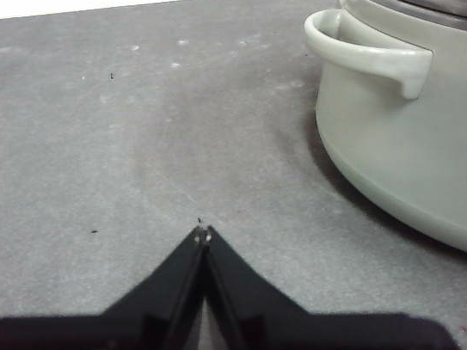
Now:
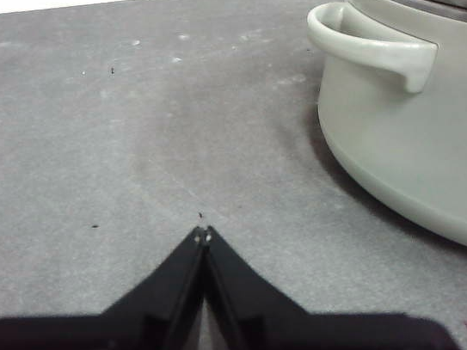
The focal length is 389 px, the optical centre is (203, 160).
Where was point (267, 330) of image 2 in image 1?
on the gripper
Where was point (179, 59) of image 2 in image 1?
[178, 65]
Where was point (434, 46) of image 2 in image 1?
[430, 53]
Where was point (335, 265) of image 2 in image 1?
[334, 270]
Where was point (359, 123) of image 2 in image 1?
[357, 128]
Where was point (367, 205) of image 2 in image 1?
[365, 210]
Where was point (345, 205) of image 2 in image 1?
[343, 211]
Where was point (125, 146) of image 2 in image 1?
[125, 151]
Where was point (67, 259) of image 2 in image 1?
[66, 264]
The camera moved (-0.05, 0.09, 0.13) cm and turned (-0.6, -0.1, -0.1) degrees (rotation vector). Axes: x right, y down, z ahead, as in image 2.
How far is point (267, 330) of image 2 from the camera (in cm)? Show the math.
Same point in image 1: it moves with the camera, so can't triangulate
Depth ≈ 5.5 cm
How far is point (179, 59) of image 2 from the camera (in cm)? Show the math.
Same point in image 1: (178, 65)
Lens distortion: small
Corrected for the turn = (178, 65) rotated by (0.6, 0.1, 0.1) degrees = (179, 61)
Disparity in y = 61 - 59 = 2 px, too small to triangulate
Depth ≈ 47.6 cm
